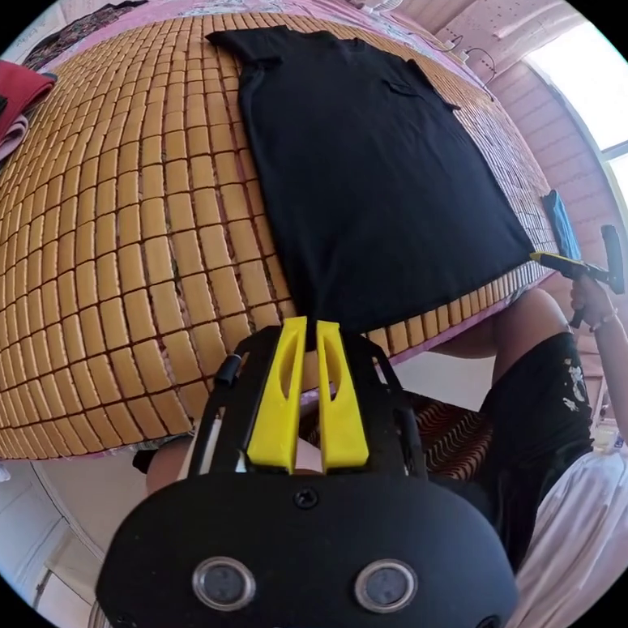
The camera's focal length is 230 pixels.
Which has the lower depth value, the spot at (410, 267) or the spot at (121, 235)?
the spot at (121, 235)

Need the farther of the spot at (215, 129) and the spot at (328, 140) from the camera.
the spot at (328, 140)

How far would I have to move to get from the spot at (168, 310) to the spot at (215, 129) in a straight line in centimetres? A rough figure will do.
about 18 centimeters

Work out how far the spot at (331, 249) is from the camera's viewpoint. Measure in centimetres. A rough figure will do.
about 19 centimeters

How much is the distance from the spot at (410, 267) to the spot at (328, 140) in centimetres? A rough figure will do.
about 16 centimeters

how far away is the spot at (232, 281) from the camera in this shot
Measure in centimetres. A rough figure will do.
about 17 centimeters

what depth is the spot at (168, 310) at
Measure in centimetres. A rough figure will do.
about 15 centimeters

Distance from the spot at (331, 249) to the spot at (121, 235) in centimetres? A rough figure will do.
about 18 centimeters

